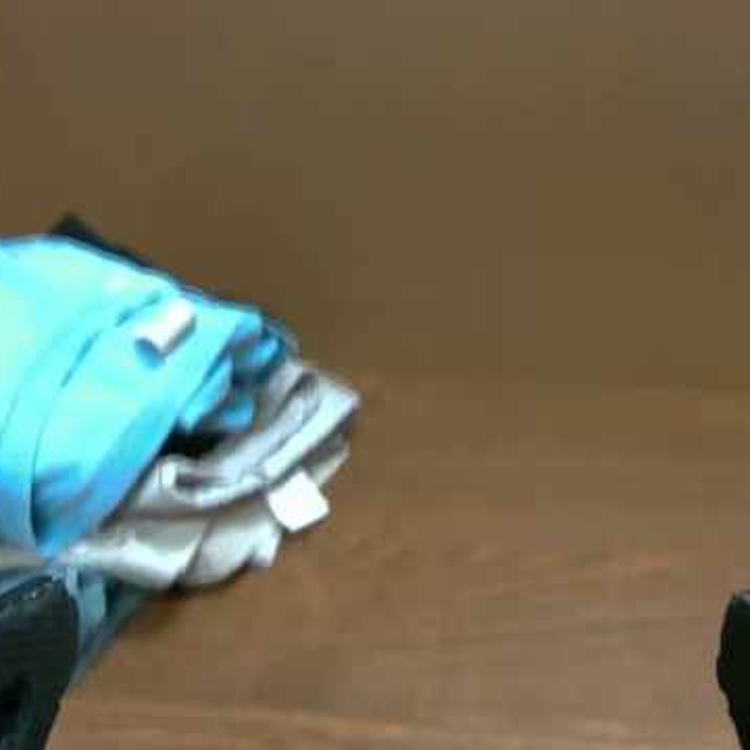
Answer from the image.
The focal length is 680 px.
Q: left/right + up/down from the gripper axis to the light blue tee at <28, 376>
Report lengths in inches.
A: Left by 7.0 inches, down by 2.7 inches
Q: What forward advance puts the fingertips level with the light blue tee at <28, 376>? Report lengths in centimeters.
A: 21.6 centimeters
